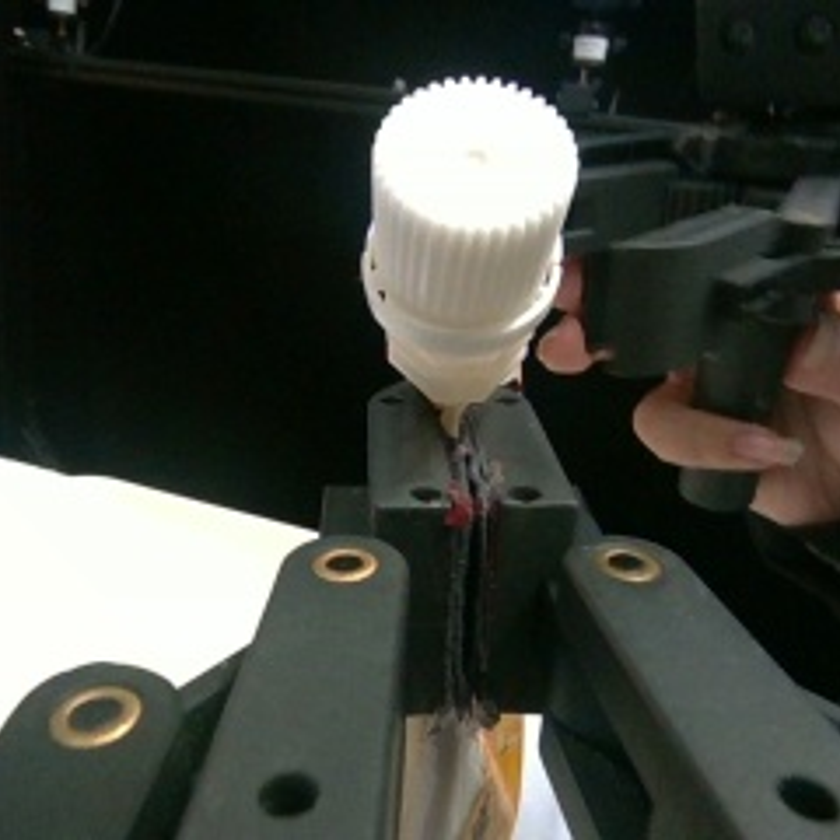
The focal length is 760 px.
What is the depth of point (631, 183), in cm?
20.1
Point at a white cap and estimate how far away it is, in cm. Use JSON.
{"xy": [477, 148], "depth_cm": 8.0}
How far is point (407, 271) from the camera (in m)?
0.084
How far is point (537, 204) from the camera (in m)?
0.077
